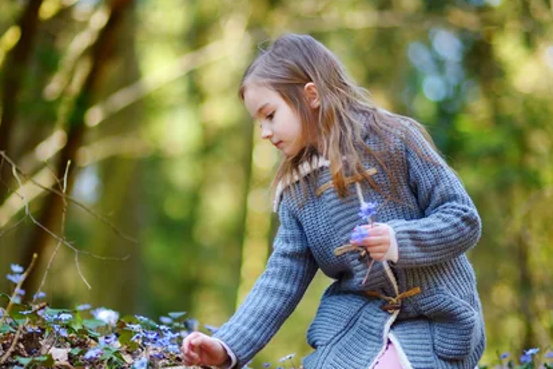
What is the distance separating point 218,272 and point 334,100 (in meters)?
12.4

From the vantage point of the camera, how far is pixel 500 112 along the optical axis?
7.19 m

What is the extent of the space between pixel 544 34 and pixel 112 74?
5.50 metres

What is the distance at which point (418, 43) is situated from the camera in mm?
9352

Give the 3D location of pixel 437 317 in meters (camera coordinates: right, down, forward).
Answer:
(0.61, 0.50, 2.93)

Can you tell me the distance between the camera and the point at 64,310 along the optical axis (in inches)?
127

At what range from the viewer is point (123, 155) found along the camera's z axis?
10101 millimetres

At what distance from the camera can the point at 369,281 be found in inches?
117

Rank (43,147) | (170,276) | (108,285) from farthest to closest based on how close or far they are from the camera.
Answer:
(170,276) → (108,285) → (43,147)

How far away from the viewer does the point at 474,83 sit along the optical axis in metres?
8.16

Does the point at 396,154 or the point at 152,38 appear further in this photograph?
the point at 152,38

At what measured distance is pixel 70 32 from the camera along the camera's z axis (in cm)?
926

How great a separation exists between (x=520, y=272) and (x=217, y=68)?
7.20 metres

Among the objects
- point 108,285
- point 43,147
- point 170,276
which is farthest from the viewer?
point 170,276

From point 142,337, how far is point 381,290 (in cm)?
99

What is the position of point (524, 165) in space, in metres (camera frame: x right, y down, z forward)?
(2.20, -0.17, 6.93)

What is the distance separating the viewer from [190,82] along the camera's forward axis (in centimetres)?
1119

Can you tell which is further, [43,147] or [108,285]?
[108,285]

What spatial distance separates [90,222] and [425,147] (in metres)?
10.1

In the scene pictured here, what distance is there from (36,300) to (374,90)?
6.55m

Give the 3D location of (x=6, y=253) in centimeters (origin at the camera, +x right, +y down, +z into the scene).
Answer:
(-290, 74, 813)

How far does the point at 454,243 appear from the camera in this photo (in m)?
2.81

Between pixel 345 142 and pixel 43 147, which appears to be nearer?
pixel 345 142
